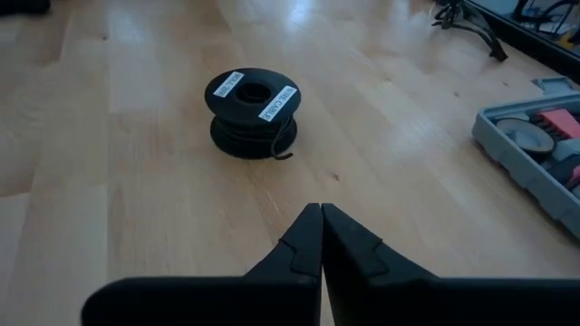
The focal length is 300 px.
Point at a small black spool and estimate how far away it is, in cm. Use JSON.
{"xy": [252, 95], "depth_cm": 21.5}
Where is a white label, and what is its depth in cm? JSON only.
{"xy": [276, 104], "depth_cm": 20.3}
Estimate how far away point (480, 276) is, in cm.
16.6
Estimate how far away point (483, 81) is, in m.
0.32
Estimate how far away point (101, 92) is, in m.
0.25
